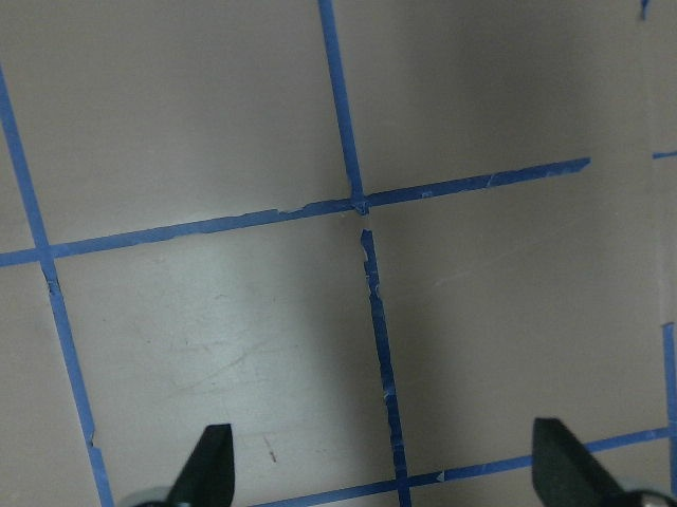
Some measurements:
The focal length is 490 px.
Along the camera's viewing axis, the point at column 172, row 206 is 37 centimeters out.
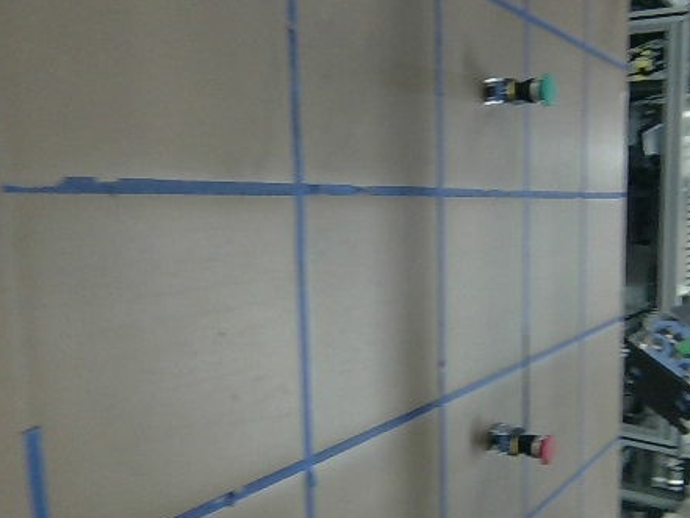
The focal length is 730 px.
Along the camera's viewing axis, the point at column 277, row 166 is 60 centimeters out.
